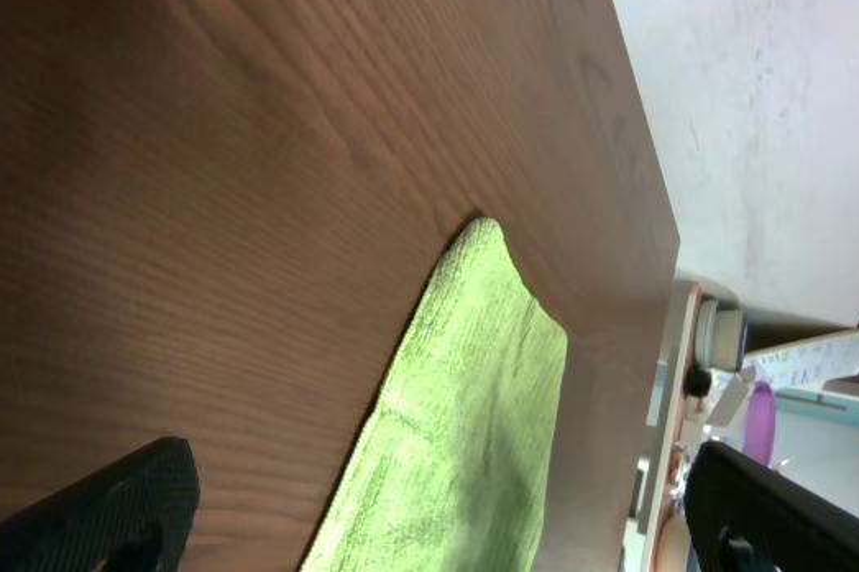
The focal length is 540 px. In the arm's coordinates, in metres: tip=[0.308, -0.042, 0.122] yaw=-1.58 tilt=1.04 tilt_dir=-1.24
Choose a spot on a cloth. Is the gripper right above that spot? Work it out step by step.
Cloth: at (437, 507)
Where the gripper would land: (71, 345)
Offset right in the image ~ 0.217 m
Offset up in the image ~ -0.170 m
Image right, in the arm's axes = (cos(yaw), sin(yaw)) = (cos(-1.58), sin(-1.58)) = (-0.009, -1.000)
Image up, in the arm's axes = (-sin(yaw), cos(yaw)) = (1.000, -0.009)
Move = offset right * image right + offset up * image up = 0.217 * (-0.009, -1.000) + (-0.170) * (1.000, -0.009) = (-0.172, -0.215) m
New position = tip + move = (0.308, -0.042) + (-0.172, -0.215) = (0.136, -0.257) m
Length of the move = sqrt((-0.172)**2 + (-0.215)**2) = 0.275 m
Lined up (within 0.02 m)? 0.275 >= 0.02, so no
